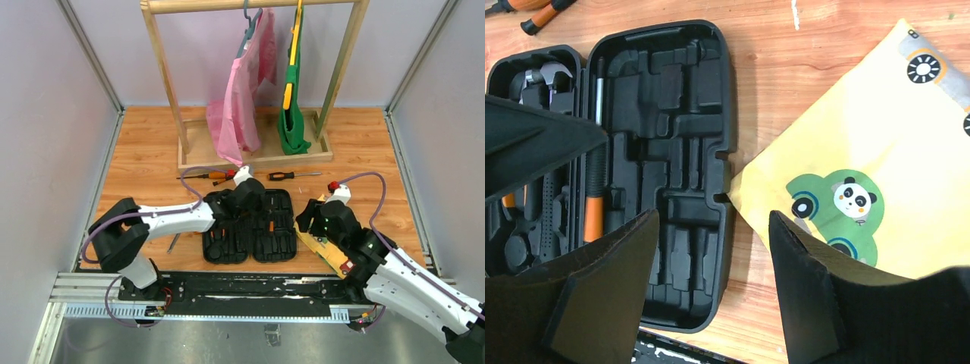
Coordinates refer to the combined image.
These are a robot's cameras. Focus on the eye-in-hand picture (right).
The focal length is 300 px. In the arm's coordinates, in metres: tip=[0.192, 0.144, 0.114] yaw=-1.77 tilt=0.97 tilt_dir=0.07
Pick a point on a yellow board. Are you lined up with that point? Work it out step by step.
Yellow board: at (879, 136)
Going straight down, the gripper lands at: (757, 210)
Gap right in the picture ≈ 0.087 m
Gap up in the picture ≈ 0.052 m
Picture right, in the arm's axes = (cos(yaw), sin(yaw)) = (cos(-1.77), sin(-1.77)) = (-0.198, -0.980)
Picture up, in the arm's axes = (-sin(yaw), cos(yaw)) = (0.980, -0.198)
Move = gap right × picture right + gap up × picture up = 0.087 × (-0.198, -0.980) + 0.052 × (0.980, -0.198) = (0.034, -0.096) m
Target = tip + move = (0.192, 0.144) + (0.034, -0.096) = (0.226, 0.048) m
Length of the move = √(0.034² + (-0.096)²) = 0.102 m
Lined up (within 0.02 m)? 0.102 ≥ 0.02, so no
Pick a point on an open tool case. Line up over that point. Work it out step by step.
Open tool case: at (675, 151)
Going straight down, the gripper lands at: (757, 210)
Gap right in the picture ≈ -0.069 m
Gap up in the picture ≈ 0.048 m
Picture right, in the arm's axes = (cos(yaw), sin(yaw)) = (cos(-1.77), sin(-1.77)) = (-0.198, -0.980)
Picture up, in the arm's axes = (-sin(yaw), cos(yaw)) = (0.980, -0.198)
Move = gap right × picture right + gap up × picture up = -0.069 × (-0.198, -0.980) + 0.048 × (0.980, -0.198) = (0.061, 0.058) m
Target = tip + move = (0.192, 0.144) + (0.061, 0.058) = (0.253, 0.202) m
Length of the move = √(0.061² + 0.058²) = 0.084 m
Lined up to begin with (within 0.02 m)? 0.084 ≥ 0.02, so no
